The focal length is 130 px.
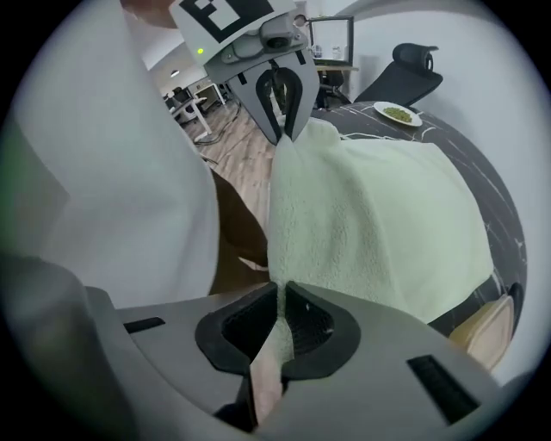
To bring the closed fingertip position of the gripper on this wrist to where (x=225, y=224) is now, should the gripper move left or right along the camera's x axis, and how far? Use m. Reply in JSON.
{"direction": "left", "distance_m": 0.137}

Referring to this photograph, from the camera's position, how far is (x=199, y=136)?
80.32 inches

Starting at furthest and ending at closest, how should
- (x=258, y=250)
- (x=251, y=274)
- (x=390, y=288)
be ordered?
1. (x=258, y=250)
2. (x=251, y=274)
3. (x=390, y=288)

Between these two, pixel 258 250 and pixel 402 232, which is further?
pixel 258 250

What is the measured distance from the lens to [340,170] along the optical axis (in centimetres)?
15.4

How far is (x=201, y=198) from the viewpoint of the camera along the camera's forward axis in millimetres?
149

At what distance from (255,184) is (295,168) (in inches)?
42.55

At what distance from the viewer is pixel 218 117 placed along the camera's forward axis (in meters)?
2.319

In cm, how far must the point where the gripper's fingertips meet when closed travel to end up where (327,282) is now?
5.2

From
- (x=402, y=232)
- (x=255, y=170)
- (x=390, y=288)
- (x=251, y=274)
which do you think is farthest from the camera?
(x=255, y=170)

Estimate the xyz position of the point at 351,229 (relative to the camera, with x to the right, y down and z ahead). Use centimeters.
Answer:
(7.5, 1.1, 13.0)

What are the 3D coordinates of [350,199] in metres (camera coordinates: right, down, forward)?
(0.081, -0.023, 0.142)

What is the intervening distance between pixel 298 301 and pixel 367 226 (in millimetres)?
107

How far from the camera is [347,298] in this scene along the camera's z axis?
69 mm

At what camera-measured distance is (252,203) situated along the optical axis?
1080 mm

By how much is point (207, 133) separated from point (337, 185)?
2.815 meters

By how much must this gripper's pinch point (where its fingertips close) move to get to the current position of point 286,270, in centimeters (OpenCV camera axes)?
(1.1, -0.7, 0.4)

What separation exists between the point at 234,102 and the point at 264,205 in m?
3.571

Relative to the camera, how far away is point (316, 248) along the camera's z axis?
0.122 metres

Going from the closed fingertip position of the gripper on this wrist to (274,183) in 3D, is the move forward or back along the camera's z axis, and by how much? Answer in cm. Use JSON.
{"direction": "forward", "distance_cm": 3.4}

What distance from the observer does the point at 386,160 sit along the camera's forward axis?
0.183 metres

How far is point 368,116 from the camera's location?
0.256 meters

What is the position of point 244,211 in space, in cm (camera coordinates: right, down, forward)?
(-11.0, -2.4, 38.1)

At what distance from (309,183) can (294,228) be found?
0.191 ft

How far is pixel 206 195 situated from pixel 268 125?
0.397 feet

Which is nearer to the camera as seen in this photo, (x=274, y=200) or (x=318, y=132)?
(x=274, y=200)

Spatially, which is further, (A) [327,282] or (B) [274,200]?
(B) [274,200]
